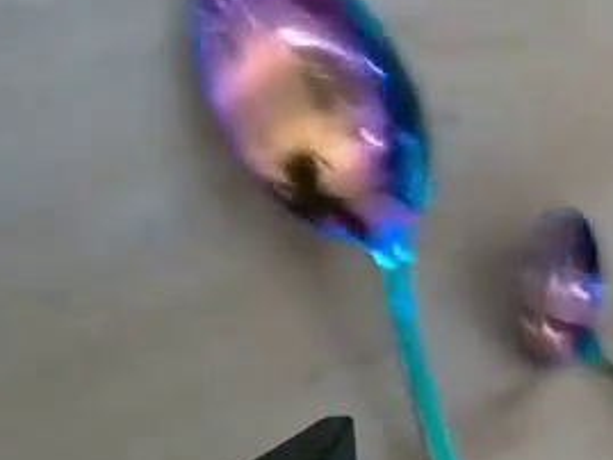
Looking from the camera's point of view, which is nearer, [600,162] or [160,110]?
[160,110]

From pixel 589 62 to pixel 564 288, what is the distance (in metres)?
0.060

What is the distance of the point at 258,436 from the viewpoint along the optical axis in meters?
0.131

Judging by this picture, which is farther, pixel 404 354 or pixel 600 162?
pixel 600 162

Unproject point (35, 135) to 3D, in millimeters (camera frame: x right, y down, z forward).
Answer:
(-38, -13, 117)

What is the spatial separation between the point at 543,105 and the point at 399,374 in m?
0.067

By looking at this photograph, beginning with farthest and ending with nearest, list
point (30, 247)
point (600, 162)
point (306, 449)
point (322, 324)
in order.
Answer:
point (600, 162) → point (322, 324) → point (30, 247) → point (306, 449)

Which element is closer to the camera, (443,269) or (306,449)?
(306,449)

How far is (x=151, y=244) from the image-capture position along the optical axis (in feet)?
0.406

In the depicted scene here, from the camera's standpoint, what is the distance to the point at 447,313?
0.149 meters

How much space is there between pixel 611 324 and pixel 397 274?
6.9 centimetres

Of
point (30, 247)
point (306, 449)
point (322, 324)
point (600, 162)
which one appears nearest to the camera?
point (306, 449)

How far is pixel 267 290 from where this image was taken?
13.2cm

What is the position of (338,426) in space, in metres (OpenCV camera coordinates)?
(0.004, 0.027, 0.100)

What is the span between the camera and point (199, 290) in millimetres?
127

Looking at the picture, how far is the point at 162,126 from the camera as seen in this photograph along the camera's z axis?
0.125 metres

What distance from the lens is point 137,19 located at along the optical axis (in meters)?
0.123

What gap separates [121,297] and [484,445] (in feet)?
0.268

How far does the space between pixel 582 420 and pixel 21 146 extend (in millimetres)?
130

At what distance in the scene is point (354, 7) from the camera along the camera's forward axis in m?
0.124

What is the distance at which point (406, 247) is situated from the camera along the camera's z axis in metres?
0.144

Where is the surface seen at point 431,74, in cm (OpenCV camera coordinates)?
(2.5, -3.1, 14.7)
